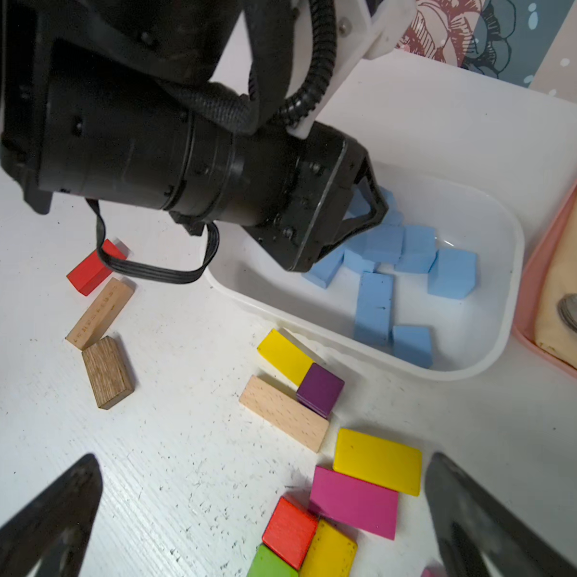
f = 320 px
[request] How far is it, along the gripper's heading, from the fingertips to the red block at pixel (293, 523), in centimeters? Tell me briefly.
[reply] Looks like 6.9 centimeters.
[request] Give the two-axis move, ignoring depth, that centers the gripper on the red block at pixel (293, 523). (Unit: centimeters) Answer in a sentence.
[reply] Slide 2.0 centimeters right and 14.8 centimeters down.
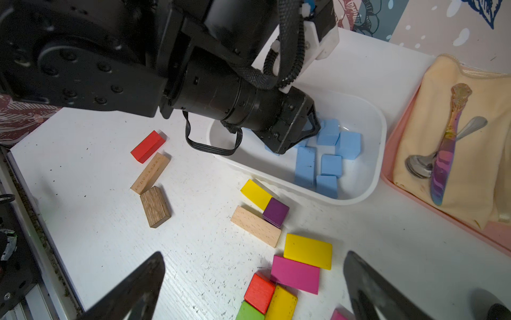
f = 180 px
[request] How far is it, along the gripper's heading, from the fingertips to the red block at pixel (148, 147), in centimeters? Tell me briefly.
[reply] Looks like 25.9 centimeters.
